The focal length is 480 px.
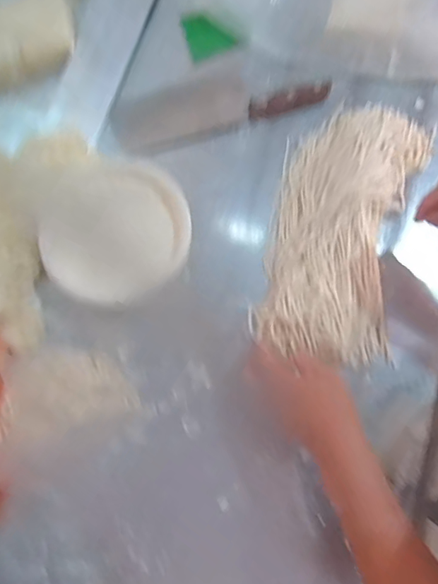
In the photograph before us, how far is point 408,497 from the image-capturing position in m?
0.583

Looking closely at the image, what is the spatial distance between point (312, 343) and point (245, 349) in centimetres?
9.1

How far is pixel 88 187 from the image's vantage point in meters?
0.637

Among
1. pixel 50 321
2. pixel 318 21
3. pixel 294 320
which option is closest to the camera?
pixel 294 320

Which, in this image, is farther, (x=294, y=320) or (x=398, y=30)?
(x=398, y=30)

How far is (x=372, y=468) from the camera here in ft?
1.451

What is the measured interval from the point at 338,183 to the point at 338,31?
0.241 metres

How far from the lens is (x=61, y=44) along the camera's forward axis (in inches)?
28.97

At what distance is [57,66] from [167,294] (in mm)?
435

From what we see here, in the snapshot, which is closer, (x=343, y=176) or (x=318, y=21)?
(x=343, y=176)

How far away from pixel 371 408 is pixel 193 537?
10.70 inches

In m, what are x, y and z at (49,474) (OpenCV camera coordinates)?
(-0.207, 0.223, 0.577)

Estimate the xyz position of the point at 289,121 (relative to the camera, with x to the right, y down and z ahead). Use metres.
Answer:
(0.102, -0.249, 0.701)

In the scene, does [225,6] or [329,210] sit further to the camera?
[225,6]

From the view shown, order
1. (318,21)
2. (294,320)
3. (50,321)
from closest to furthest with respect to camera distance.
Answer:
(294,320)
(50,321)
(318,21)

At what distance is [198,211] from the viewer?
0.674 meters

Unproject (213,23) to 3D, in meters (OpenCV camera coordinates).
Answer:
(-0.008, -0.411, 0.729)

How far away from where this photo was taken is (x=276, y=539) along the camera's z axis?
583 millimetres

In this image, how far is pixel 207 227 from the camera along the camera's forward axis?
66.9 cm

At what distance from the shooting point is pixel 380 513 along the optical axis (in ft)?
1.377

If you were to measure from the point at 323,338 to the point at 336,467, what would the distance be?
17.0 cm

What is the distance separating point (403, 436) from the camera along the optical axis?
1.977ft

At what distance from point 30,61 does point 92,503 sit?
651 millimetres
